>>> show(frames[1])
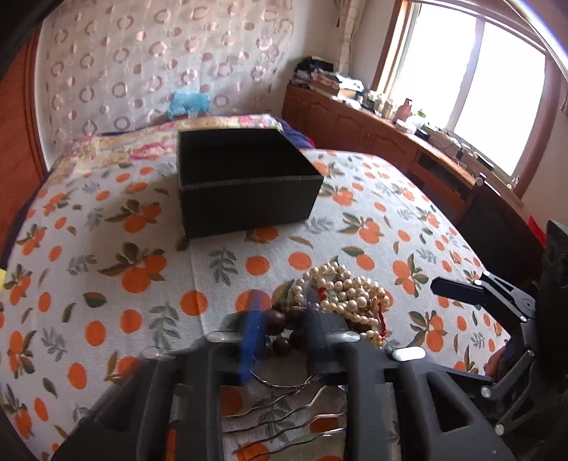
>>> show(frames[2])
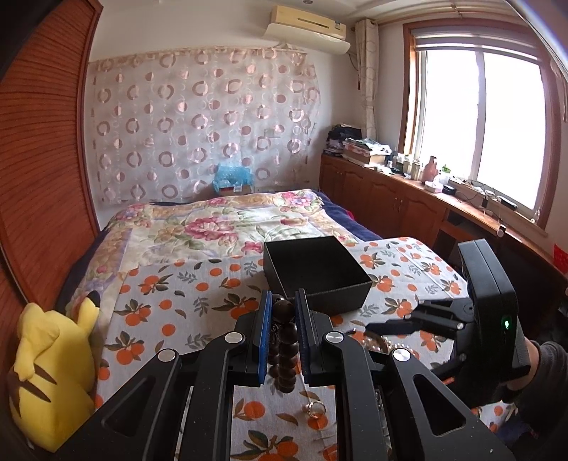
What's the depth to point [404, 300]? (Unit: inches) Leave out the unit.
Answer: 12.8
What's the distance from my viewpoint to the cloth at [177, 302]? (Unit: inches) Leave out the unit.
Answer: 11.5
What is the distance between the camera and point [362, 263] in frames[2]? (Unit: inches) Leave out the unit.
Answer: 16.2
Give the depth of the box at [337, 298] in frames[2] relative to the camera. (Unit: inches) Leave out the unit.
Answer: 10.8
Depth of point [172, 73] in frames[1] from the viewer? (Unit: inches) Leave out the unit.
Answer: 48.9
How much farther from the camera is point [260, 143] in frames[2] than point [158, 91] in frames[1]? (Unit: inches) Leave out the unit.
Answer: 26.5
